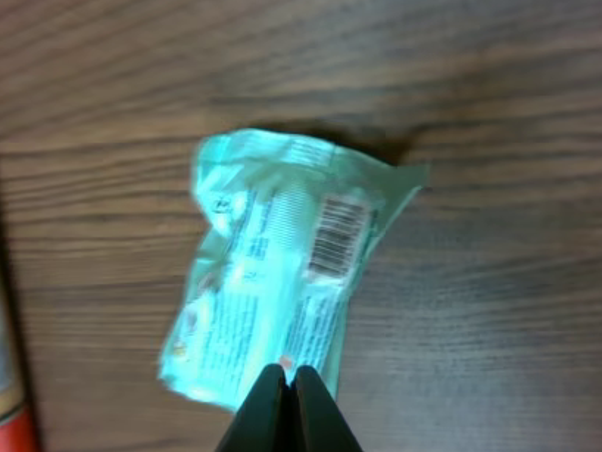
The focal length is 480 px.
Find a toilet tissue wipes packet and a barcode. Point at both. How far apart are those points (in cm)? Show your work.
Toilet tissue wipes packet: pixel (302, 202), depth ≈ 14.3 cm
Barcode: pixel (345, 214), depth ≈ 14.2 cm
Offset across the image ≈ 1.3 cm
Depth offset = 14.3 − 14.2 = 0.1 cm
Distance = √(offset across the image² + depth offset²) = √(1.3² + 0.1²) = 1.3 cm
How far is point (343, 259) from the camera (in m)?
0.143
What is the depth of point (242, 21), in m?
0.167
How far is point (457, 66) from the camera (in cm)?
15.4
